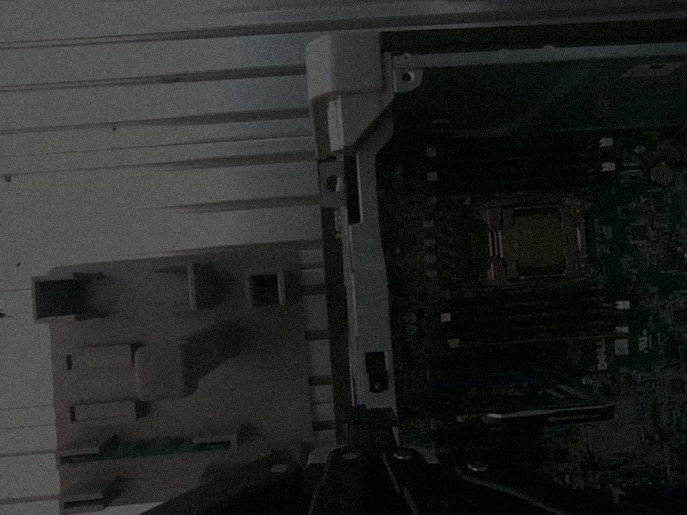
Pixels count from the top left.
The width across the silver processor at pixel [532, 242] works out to 0.041 m.
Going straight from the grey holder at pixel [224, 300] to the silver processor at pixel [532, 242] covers 0.266 m.
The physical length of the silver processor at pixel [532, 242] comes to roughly 0.058 m.
